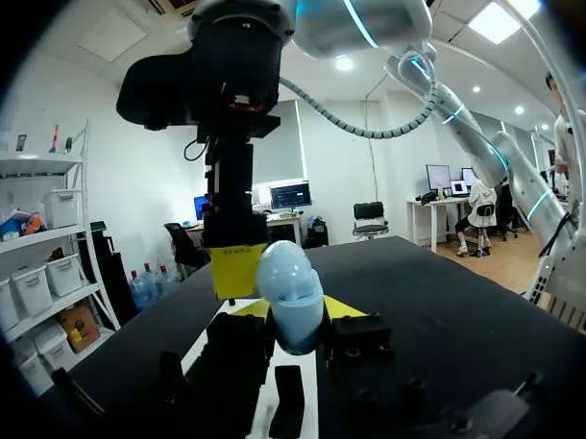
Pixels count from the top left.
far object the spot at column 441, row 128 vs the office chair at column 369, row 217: The spot at column 441, row 128.
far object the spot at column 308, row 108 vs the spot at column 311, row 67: The spot at column 308, row 108.
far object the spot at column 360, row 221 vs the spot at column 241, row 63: The spot at column 360, row 221.
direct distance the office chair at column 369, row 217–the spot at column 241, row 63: 2.05 meters.
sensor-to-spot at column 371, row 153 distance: 2.65 meters.
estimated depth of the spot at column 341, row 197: 2.73 meters.
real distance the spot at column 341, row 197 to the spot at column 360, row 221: 0.68 meters.
